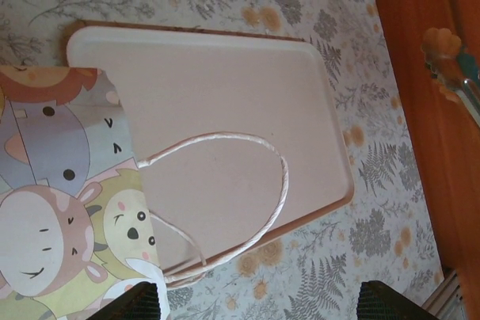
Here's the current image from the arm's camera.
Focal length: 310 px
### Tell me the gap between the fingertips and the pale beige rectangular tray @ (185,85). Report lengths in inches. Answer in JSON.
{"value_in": 12.6}

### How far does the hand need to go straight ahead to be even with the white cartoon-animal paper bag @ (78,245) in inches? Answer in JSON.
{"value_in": 2.4}

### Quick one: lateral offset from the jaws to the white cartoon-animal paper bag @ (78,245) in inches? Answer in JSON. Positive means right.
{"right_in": -3.8}

